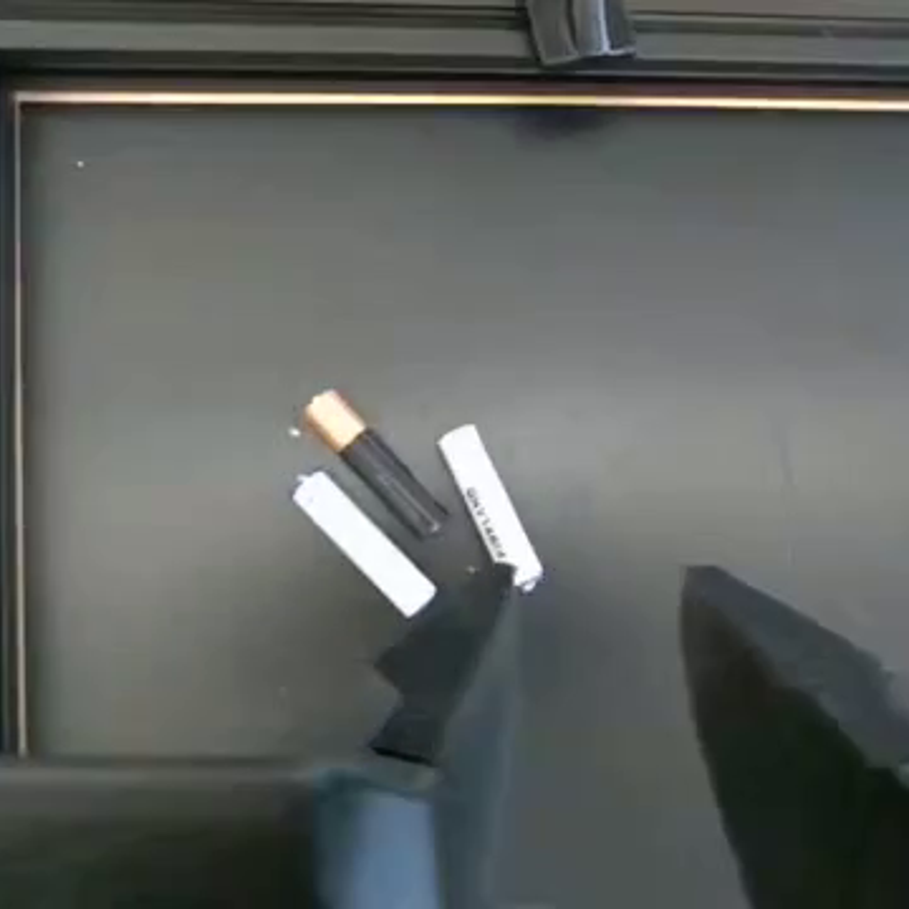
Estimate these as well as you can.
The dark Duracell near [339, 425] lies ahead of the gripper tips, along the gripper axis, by 4 inches.
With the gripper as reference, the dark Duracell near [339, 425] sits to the left.
